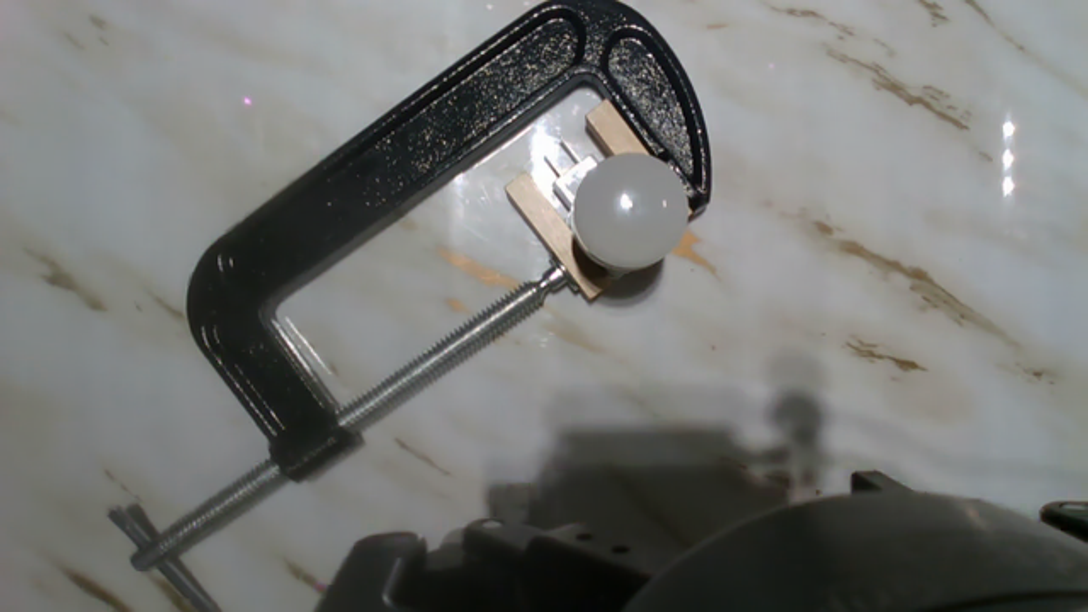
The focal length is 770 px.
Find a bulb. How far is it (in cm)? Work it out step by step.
Location: (629, 218)
Edge pixels: (587, 254), (671, 170)
Apparent span = sqrt((671 - 587)^2 + (254 - 170)^2) = 119 px
Actual span: about 4.9 cm
Distance = focal length * actual span / apparent span = 770 * 4.9 / 119 = 31.7 cm
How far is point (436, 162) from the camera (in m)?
0.41
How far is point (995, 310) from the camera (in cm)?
42.5
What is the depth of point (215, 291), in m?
0.41
